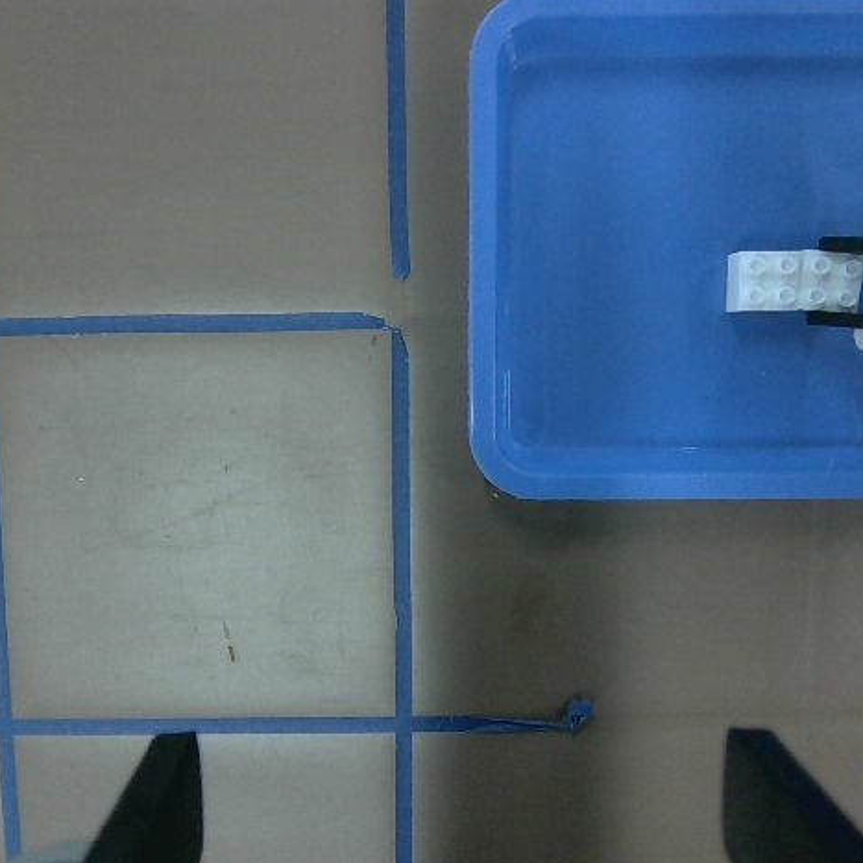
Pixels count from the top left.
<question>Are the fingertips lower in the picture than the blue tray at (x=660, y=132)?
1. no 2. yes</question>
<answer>2.</answer>
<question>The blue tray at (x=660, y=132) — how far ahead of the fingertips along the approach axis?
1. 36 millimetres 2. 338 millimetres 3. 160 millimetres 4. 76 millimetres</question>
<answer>2.</answer>
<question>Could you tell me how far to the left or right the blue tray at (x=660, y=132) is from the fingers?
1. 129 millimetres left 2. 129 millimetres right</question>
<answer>2.</answer>
